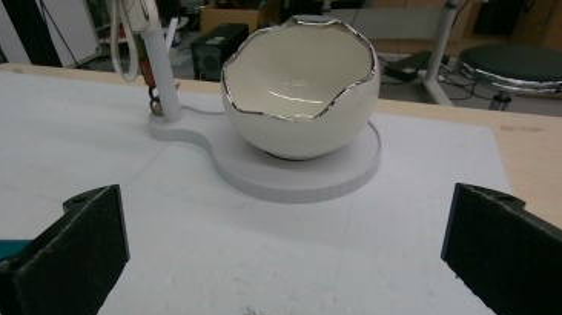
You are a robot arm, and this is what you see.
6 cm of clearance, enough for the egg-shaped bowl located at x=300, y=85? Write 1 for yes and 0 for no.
0
